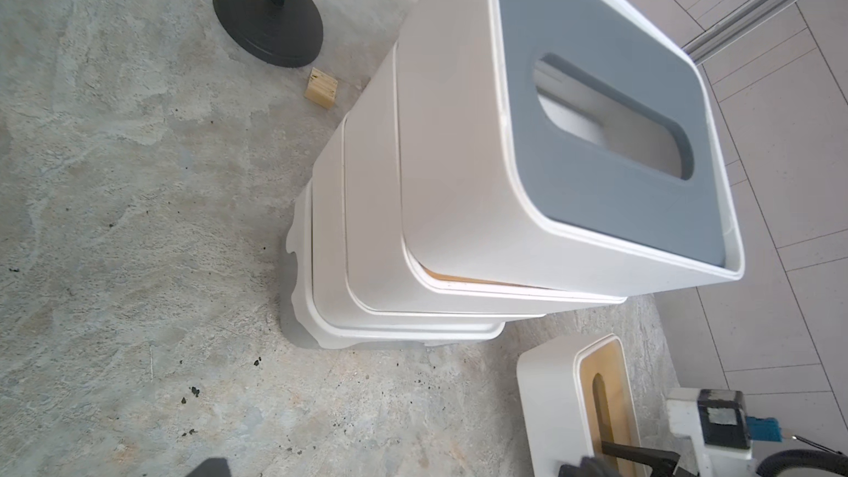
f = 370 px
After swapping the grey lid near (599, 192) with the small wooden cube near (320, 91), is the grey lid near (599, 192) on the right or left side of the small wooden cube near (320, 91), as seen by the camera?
Left.

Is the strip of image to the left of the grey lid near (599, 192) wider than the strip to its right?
Yes.

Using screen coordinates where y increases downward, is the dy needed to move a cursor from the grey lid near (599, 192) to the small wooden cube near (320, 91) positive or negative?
Negative.

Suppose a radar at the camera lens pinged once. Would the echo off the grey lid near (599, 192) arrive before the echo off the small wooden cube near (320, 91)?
Yes.

